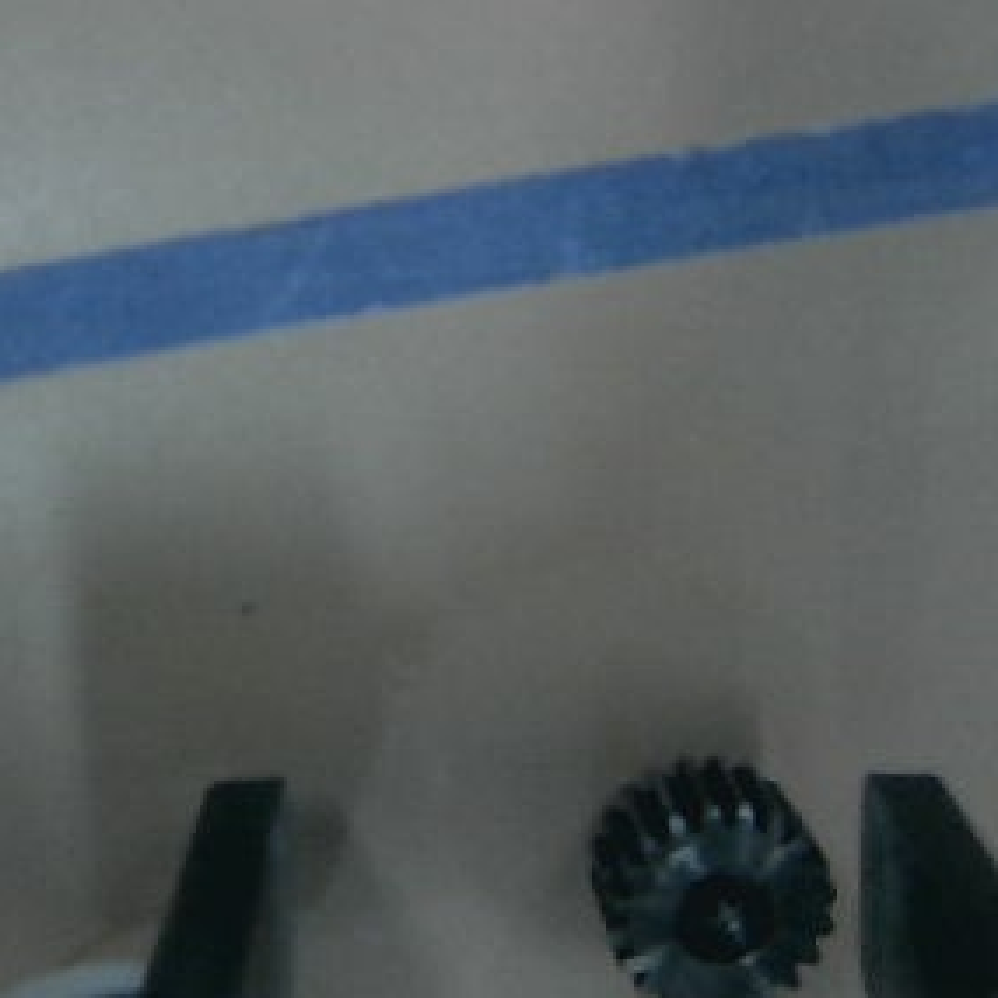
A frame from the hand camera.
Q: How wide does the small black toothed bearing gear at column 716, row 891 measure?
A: 2.1 centimeters.
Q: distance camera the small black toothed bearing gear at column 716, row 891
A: 15.2 centimeters.
